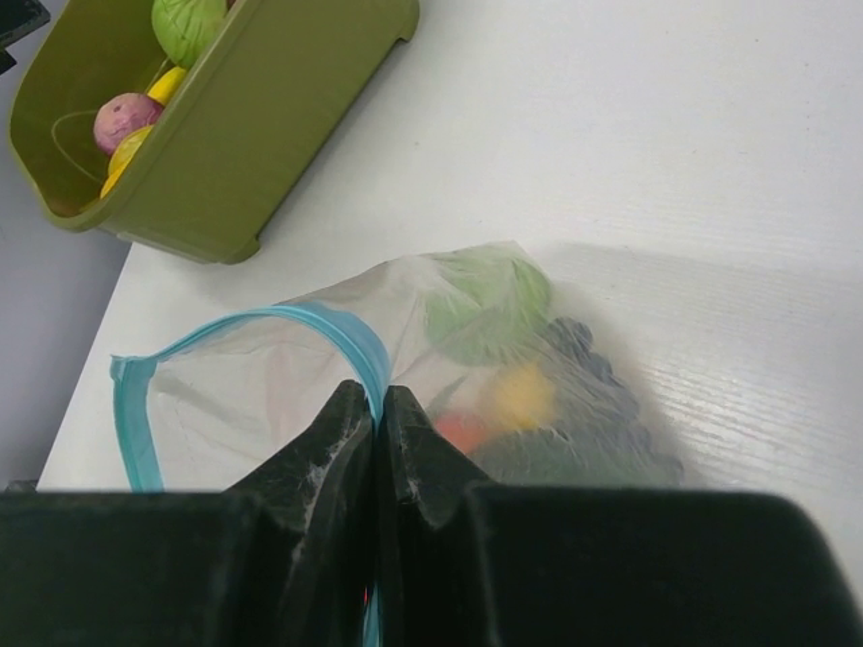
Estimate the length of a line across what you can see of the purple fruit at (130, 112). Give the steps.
True size ≈ 6.7 cm
Opposite edges: (96, 138), (149, 99)
Apparent size = √((149 − 96)² + (138 − 99)²) = 66 px
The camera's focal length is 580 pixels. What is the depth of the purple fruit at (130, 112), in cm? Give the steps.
Distance from the camera = focal length × true size ÷ apparent size = 580 × 6.7 ÷ 66 = 58.9 cm
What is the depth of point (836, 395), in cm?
30.4
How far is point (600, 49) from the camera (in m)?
0.43
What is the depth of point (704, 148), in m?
0.37
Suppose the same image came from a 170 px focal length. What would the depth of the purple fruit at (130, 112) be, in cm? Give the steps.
Distance from the camera = focal length × true size ÷ apparent size = 170 × 6.7 ÷ 66 = 17.3 cm
